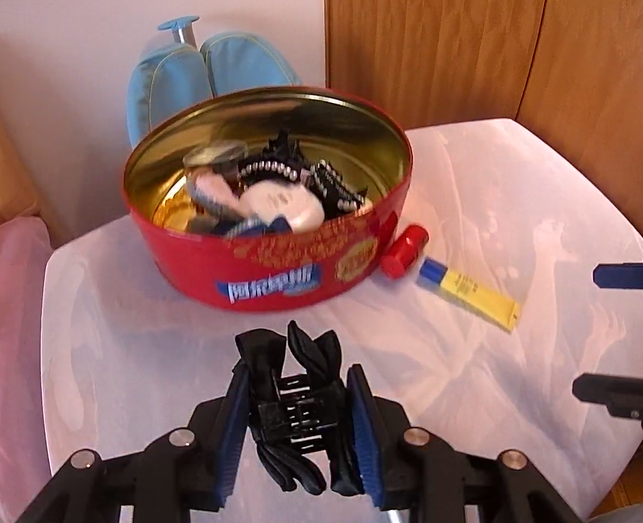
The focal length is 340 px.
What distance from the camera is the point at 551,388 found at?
0.22m

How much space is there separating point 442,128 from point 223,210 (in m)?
0.39

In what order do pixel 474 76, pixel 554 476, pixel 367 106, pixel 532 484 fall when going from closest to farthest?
pixel 532 484
pixel 554 476
pixel 367 106
pixel 474 76

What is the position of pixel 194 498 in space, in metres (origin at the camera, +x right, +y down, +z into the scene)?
(-0.027, 0.051, 0.055)

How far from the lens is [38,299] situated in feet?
2.00

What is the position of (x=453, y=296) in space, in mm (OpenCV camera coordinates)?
(117, 29, 278)

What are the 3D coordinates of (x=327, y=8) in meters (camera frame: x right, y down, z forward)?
(0.037, -0.855, 0.886)

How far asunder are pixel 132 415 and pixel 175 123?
0.31 m

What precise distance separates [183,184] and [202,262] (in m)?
0.19

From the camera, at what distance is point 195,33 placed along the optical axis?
775mm

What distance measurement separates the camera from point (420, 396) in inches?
8.75

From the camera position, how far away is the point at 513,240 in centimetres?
32.4

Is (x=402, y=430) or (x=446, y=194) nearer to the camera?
(x=402, y=430)

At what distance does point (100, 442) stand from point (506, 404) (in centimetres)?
31.9

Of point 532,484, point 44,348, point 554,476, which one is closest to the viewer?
point 532,484

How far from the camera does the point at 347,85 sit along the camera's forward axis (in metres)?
1.01

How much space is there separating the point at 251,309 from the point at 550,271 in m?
0.31

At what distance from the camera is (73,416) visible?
0.20m

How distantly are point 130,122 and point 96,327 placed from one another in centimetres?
51.0

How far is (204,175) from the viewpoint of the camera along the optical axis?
23.7cm

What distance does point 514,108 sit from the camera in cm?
53.3

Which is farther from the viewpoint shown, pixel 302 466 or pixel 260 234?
pixel 260 234

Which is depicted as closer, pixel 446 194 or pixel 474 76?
pixel 446 194
